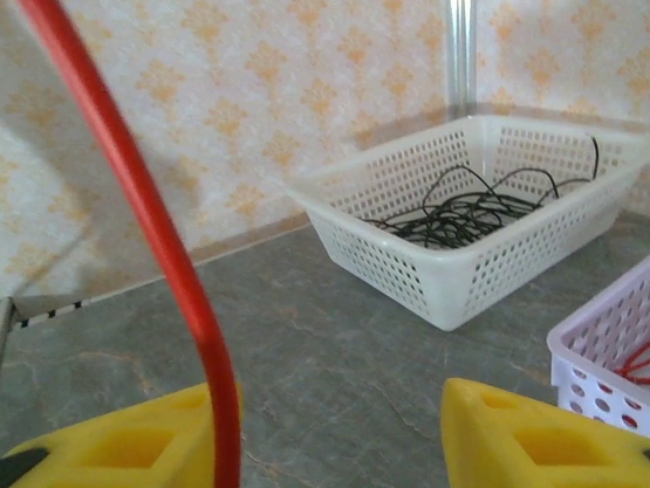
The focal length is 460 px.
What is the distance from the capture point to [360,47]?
67.3 cm

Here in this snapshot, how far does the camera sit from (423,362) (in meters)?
0.382

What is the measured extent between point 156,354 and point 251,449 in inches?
6.43

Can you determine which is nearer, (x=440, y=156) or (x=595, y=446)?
(x=595, y=446)

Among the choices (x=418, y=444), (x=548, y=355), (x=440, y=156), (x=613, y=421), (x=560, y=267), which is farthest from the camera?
(x=440, y=156)

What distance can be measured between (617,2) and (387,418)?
1.768ft

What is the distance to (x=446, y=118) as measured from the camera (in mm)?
793

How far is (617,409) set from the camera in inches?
9.70

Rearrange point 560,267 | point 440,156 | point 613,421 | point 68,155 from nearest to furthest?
point 613,421
point 560,267
point 68,155
point 440,156

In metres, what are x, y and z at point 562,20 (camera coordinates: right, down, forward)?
(0.315, -0.296, 0.581)

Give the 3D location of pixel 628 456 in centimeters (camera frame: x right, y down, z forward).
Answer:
(4.1, 2.9, 6.1)

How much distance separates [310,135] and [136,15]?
275mm

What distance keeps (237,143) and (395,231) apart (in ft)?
0.851

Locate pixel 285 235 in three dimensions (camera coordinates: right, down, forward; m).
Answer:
(-0.054, -0.012, 0.633)

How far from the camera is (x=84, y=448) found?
0.066m

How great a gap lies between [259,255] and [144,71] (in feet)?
0.878

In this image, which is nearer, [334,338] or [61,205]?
[334,338]

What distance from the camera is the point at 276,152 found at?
0.679 metres

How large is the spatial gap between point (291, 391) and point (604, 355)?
9.27 inches

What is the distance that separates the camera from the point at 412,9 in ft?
2.255

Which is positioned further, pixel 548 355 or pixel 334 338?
pixel 334 338

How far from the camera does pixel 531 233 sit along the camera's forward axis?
37.9 centimetres

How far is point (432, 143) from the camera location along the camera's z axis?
2.008ft
